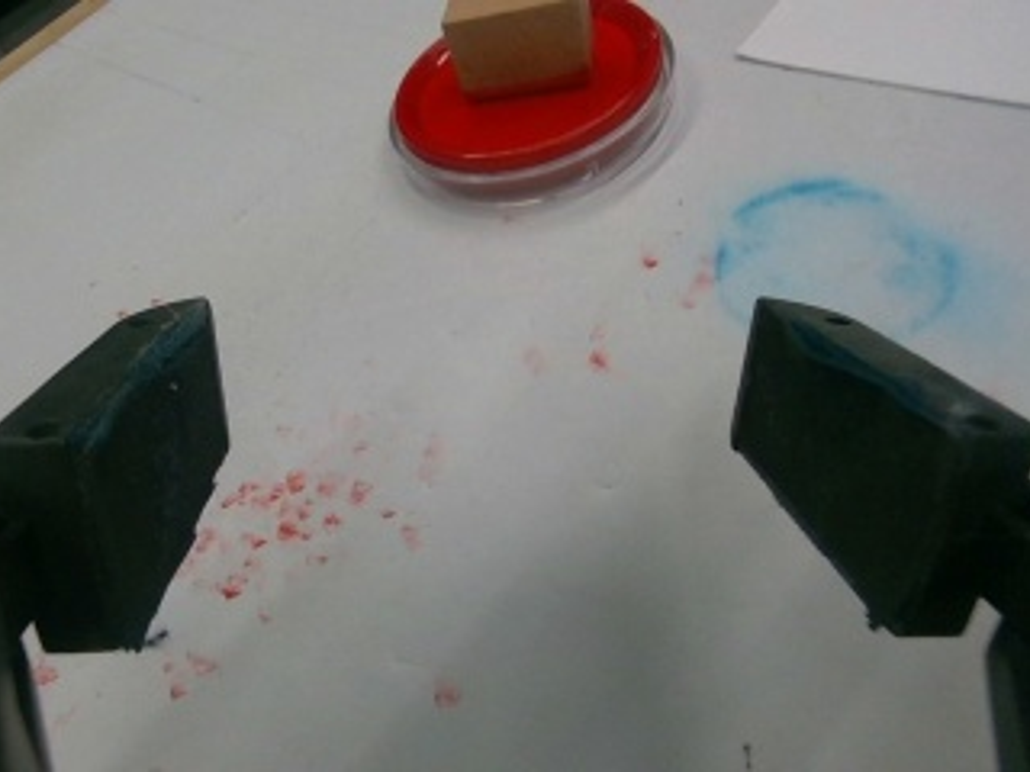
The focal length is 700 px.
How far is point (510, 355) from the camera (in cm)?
16.0
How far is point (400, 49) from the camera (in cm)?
25.1
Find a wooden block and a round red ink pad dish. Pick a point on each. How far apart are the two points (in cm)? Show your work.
Wooden block: at (516, 40), depth: about 17.5 cm
Round red ink pad dish: at (526, 149), depth: about 17.4 cm
Gap in the image plane: about 2.8 cm
Depth gap = 17.5 - 17.4 = 0.1 cm
Distance = sqrt(gap in the image plane^2 + depth gap^2) = sqrt(2.8^2 + 0.1^2) = 2.8 cm
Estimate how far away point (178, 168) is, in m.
0.25
